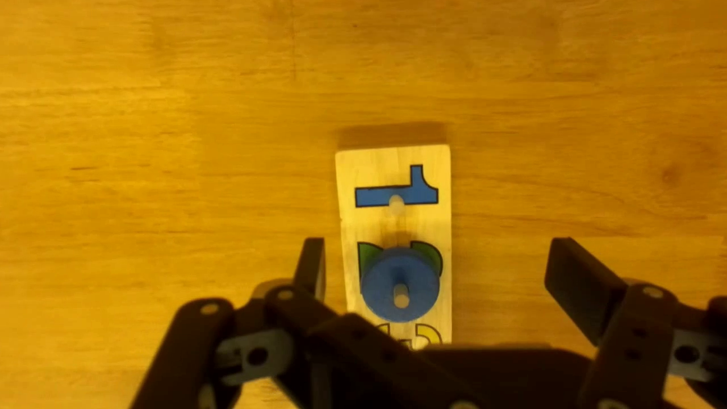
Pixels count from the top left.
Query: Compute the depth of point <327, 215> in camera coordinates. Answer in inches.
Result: 8.4 in
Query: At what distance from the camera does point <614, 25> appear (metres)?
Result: 0.186 m
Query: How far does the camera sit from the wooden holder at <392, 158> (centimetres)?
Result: 19.4 cm
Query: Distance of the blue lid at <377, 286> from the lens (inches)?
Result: 7.8 in
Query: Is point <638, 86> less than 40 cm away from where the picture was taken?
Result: yes
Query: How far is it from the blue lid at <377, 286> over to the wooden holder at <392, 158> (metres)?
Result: 0.061 m
